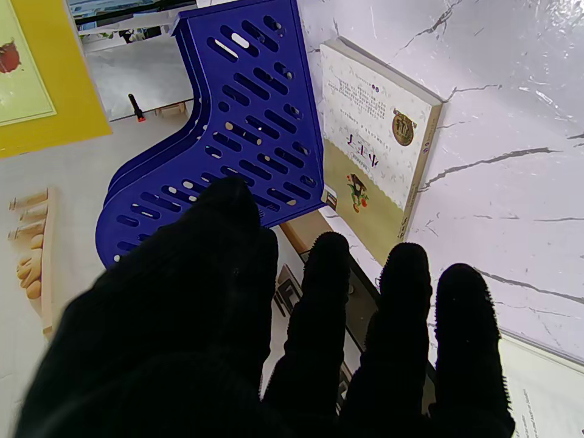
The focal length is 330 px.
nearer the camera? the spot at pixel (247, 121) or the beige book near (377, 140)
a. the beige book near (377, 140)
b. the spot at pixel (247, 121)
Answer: a.
